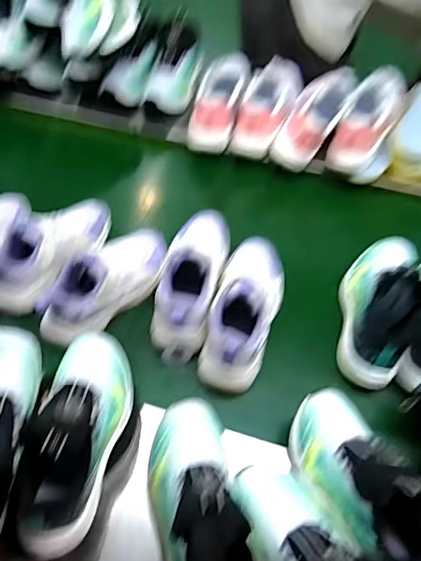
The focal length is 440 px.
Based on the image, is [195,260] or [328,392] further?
[195,260]

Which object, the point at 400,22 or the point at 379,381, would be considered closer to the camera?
the point at 379,381

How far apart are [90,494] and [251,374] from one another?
0.908 ft

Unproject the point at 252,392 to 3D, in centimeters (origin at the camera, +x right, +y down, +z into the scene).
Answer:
(6.3, 17.6, 67.5)

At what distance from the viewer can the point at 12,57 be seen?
35.29 inches

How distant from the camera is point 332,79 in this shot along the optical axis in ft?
2.773

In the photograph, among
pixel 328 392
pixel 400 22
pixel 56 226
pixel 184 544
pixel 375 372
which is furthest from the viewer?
pixel 400 22

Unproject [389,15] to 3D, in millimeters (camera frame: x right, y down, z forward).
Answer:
(386, -573, 1059)

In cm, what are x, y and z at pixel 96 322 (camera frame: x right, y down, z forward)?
(-16.8, 6.4, 63.2)

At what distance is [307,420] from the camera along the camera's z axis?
537 millimetres

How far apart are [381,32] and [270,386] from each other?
0.882 m

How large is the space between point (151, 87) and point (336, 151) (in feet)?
1.269

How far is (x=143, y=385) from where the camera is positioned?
671 millimetres

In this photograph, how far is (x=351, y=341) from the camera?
648 mm

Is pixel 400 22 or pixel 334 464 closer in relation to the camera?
pixel 334 464

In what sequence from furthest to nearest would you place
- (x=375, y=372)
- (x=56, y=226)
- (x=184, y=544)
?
(x=56, y=226)
(x=375, y=372)
(x=184, y=544)

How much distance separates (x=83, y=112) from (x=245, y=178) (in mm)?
385

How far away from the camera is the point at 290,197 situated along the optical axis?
3.109 ft

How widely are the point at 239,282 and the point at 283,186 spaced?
402 millimetres

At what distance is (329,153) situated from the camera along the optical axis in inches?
34.39

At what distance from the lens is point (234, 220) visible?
37.61 inches

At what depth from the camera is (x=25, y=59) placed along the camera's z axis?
2.981 ft

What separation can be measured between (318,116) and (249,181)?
177mm
